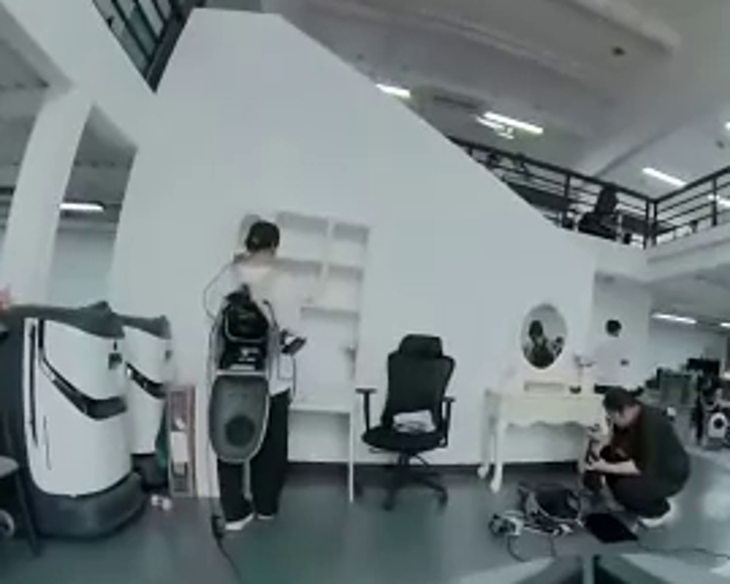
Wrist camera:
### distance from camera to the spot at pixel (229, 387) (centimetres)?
222.6

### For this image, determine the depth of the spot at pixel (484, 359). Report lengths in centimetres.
316.2

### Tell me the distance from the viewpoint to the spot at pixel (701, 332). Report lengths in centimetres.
440.3

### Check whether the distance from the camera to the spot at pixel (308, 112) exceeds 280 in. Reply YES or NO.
NO.

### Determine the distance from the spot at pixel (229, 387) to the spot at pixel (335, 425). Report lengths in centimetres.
110.9

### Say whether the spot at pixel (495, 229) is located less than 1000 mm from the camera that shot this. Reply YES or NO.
NO.

